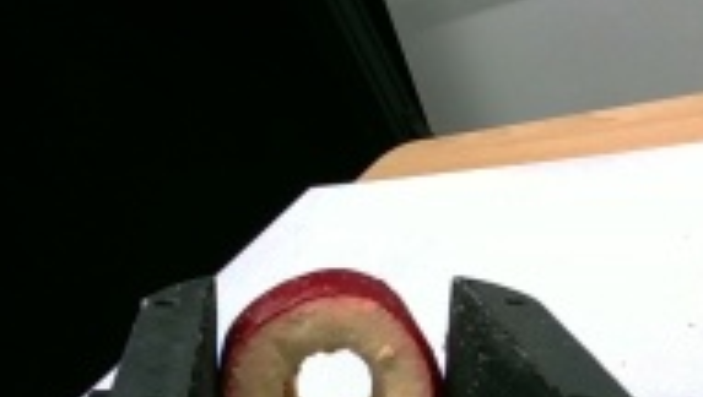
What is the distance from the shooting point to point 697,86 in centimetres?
150.9

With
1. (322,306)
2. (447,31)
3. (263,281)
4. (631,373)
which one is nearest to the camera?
(322,306)

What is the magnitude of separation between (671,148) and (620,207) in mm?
51

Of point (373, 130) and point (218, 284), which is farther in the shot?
point (373, 130)

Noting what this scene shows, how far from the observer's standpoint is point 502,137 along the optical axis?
22.88 inches

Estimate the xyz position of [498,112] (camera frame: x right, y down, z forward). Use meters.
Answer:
(0.310, -0.180, 1.798)

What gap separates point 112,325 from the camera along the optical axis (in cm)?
116.4

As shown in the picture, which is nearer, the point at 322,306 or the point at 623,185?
the point at 322,306

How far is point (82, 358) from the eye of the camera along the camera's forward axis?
113.1cm

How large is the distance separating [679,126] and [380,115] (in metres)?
0.95

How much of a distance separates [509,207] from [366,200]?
0.456 feet

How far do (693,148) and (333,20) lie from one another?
99.1 cm

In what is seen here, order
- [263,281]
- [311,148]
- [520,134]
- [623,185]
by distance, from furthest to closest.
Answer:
[311,148] > [520,134] > [263,281] > [623,185]

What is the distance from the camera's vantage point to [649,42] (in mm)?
1534

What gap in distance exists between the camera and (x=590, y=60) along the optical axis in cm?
161.7

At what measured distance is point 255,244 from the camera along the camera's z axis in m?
0.60

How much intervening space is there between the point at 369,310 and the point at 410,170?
52.2cm

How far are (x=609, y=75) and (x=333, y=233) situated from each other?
119.5 cm

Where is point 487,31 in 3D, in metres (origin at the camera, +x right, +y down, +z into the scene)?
(0.272, -0.338, 1.732)

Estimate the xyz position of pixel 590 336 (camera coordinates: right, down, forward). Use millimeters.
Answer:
(94, 55, 324)

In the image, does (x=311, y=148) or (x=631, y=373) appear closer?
(x=631, y=373)

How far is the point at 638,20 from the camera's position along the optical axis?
1531 mm

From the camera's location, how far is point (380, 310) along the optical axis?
0.274 feet
